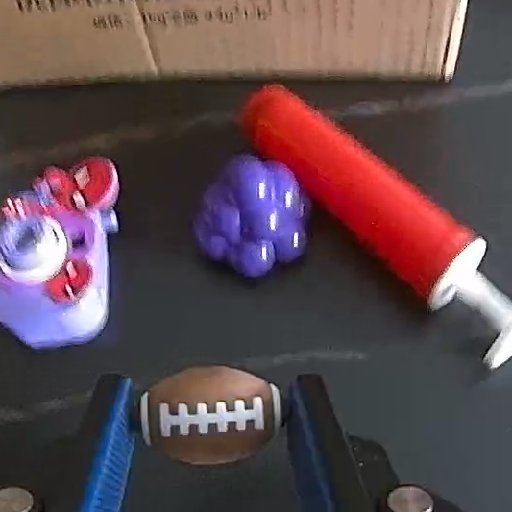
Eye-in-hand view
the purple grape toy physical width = 1.5 inches.
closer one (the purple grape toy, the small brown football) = The small brown football.
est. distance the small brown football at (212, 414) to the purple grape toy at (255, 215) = 3.4 inches.
